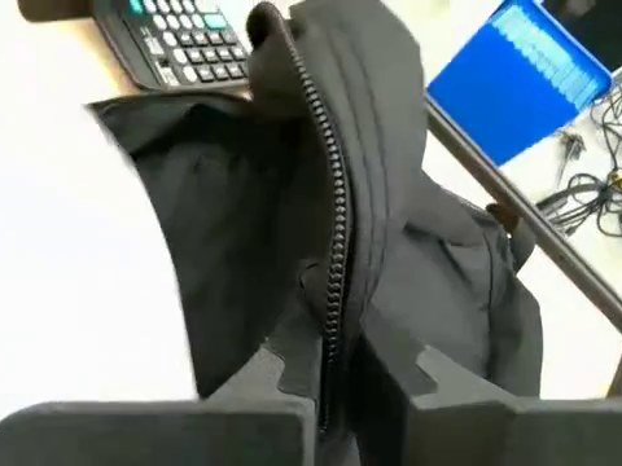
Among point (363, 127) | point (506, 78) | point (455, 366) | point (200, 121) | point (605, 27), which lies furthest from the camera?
point (605, 27)

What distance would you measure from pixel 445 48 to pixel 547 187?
2.761 feet

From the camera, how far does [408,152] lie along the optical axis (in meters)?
0.101

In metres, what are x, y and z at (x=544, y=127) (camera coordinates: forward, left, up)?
(1.405, -0.759, 0.344)

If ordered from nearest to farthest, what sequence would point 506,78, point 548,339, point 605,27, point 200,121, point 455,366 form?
point 455,366 → point 200,121 → point 548,339 → point 506,78 → point 605,27

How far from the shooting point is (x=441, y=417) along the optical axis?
4.9 cm

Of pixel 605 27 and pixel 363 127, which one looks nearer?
pixel 363 127

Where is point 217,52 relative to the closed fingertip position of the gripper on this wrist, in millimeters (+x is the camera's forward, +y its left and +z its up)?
(304, 98, 200)

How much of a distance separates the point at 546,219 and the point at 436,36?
6.331 ft

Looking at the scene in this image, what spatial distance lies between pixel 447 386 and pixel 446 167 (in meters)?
0.478

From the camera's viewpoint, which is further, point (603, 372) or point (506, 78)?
point (506, 78)

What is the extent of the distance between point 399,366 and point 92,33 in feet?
1.465

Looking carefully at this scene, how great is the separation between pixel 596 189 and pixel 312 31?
87.20 inches

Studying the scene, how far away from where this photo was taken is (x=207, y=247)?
25.5cm

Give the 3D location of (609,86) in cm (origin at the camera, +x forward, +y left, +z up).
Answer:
(141.2, -96.8, 47.8)

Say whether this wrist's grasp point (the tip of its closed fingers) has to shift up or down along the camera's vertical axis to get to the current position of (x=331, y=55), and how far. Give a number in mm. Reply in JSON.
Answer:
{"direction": "up", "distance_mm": 61}

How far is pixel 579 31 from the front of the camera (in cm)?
206.6

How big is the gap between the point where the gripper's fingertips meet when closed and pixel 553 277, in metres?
0.487

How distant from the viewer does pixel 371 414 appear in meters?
0.073

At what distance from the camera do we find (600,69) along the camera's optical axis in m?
1.410

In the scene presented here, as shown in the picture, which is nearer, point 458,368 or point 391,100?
point 458,368

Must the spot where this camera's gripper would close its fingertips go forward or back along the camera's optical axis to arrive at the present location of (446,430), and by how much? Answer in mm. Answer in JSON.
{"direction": "back", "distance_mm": 62}

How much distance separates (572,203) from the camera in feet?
6.181

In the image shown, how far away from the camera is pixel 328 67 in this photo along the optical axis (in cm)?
9.8

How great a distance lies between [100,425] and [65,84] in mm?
411

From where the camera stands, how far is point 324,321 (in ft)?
0.281

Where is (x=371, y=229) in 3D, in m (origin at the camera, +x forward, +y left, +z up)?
(0.090, -0.013, 0.001)
